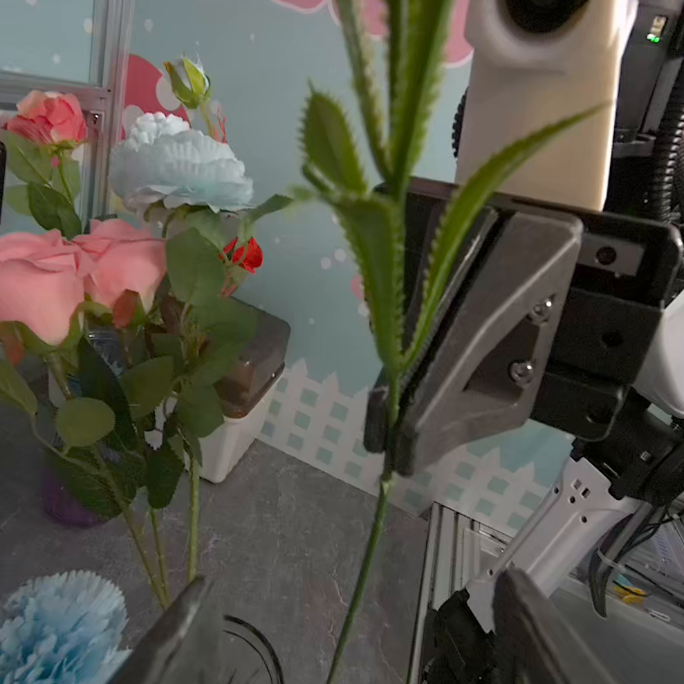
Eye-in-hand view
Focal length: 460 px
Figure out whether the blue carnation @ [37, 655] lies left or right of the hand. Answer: left
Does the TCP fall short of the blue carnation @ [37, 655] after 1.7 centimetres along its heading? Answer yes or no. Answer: yes
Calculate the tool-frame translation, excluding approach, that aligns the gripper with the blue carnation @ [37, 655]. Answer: left 10.9 centimetres, down 7.5 centimetres
